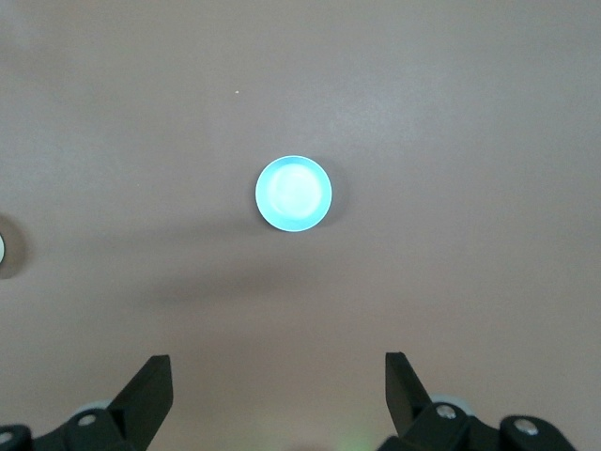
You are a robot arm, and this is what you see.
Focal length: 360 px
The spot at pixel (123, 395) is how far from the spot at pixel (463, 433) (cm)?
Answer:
10.4
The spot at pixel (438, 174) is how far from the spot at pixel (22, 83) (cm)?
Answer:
70.9
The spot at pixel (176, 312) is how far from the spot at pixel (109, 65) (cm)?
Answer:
43.6
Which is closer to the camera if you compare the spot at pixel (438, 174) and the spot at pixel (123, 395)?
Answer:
spot at pixel (123, 395)
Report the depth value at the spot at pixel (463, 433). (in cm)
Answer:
9.6
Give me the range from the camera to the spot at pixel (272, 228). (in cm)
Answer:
63.3
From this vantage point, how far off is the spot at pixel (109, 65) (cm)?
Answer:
59.0
